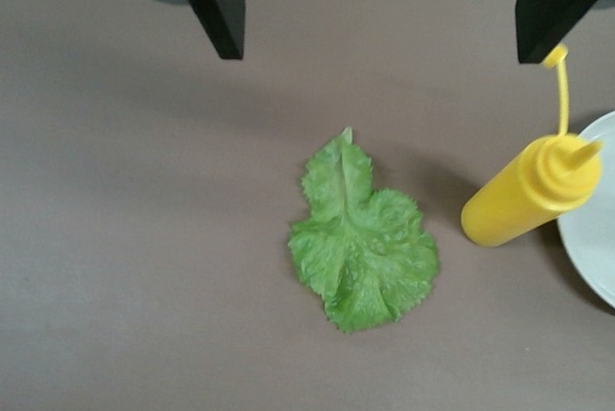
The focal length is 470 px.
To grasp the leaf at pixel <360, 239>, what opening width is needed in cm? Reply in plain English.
My estimate is 11.0 centimetres.

